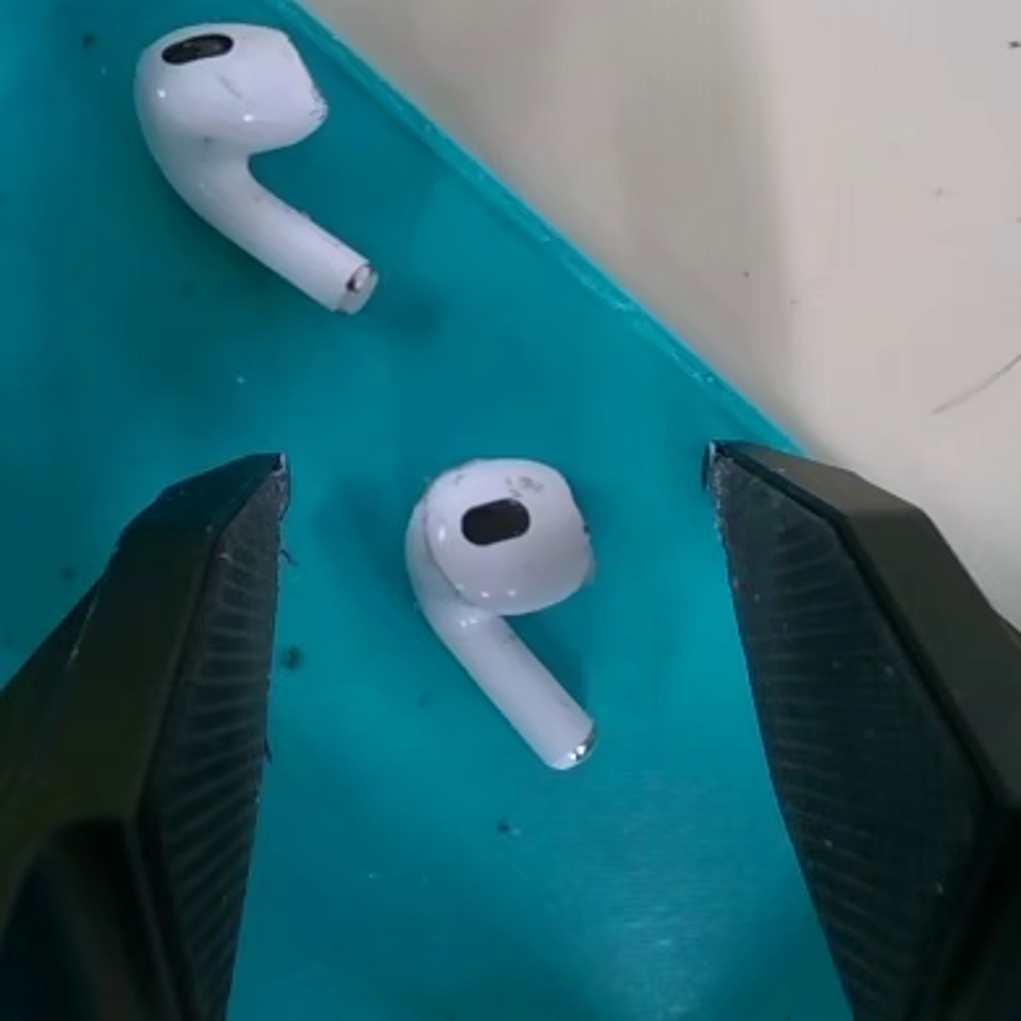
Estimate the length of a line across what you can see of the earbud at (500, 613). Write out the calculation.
Actual size ≈ 2.6 cm
Edges: (500, 459), (500, 708)
Size in the image = 708 - 459 = 249 px
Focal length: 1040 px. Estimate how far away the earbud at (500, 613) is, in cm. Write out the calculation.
Depth = focal length * actual size / size in the image = 1040 * 2.6 / 249 = 10.9 cm
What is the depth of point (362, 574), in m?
0.118
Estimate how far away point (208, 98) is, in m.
0.104
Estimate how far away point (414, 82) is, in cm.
12.5
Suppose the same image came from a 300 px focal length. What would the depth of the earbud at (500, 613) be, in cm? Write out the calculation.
Depth = focal length * actual size / size in the image = 300 * 2.6 / 249 = 3.1 cm
